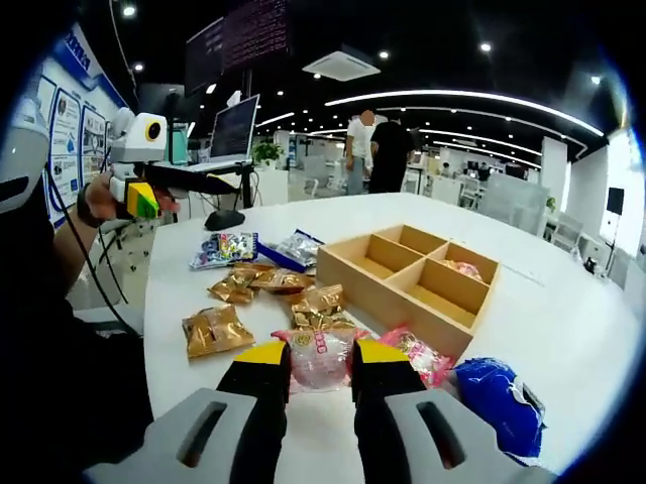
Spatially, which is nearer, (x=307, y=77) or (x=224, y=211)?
(x=224, y=211)

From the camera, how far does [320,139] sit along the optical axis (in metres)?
5.140

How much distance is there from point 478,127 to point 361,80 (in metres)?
3.712

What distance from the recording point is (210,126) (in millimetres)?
4427

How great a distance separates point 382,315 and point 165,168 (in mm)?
331

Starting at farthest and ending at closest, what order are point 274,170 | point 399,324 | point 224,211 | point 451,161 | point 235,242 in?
point 451,161, point 274,170, point 224,211, point 235,242, point 399,324

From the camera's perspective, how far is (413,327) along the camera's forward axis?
0.575 feet

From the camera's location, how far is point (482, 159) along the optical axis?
4345mm

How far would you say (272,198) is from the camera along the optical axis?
2.054 metres

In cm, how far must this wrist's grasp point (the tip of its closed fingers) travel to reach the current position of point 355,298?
10.6

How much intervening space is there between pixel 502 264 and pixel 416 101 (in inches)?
209.17

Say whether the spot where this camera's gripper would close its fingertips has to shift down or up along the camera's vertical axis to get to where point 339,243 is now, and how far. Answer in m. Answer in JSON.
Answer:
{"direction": "up", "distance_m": 0.059}

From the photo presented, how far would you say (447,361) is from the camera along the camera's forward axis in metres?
0.135

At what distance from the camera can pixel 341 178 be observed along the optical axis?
12.446 ft

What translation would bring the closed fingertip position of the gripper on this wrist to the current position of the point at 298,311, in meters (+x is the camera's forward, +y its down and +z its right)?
(0.077, 0.010, -0.034)

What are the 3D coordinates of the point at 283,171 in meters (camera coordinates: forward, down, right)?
(2.053, -0.754, -0.388)

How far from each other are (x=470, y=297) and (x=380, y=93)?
4884 mm

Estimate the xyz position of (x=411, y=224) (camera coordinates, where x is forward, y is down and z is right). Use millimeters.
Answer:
(553, -60, 249)

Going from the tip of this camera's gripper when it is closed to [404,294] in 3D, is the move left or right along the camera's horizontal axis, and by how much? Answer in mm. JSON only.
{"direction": "right", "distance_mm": 65}

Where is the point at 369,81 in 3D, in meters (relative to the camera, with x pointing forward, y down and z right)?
(3.371, -3.435, 1.011)

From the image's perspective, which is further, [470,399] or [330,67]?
[330,67]

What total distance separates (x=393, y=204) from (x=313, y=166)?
387.3cm

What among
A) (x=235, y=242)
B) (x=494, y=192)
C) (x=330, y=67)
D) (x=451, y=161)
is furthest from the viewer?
(x=451, y=161)

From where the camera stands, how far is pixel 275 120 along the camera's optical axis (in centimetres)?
502.7

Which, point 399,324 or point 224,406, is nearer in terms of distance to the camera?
point 224,406

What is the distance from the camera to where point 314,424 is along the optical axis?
0.110 metres

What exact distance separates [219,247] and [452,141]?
6.516 m
